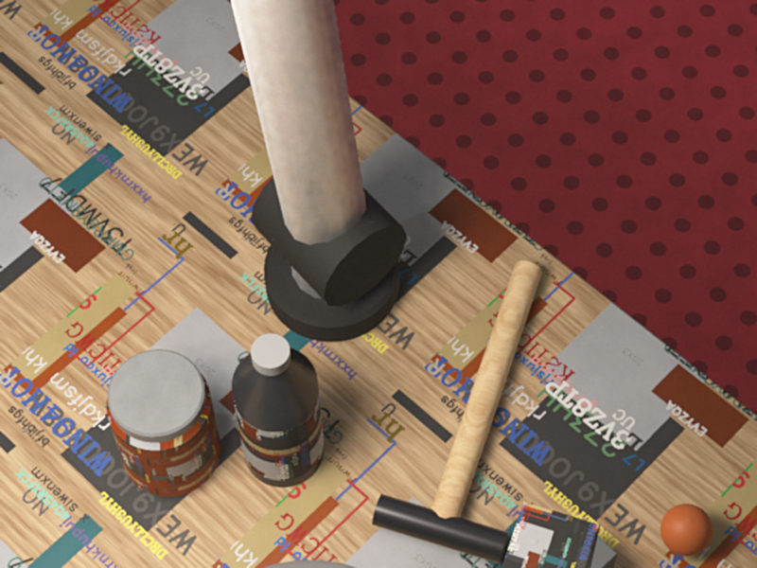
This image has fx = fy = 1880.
The camera sees the jar at [164, 422] at a depth of 4.9 feet.
Depth comparison of the point at [676, 231] and the ball at [686, 529]: the farther is the point at [676, 231].
Looking through the camera, the bottle at [278, 413] is about 4.8 feet away.
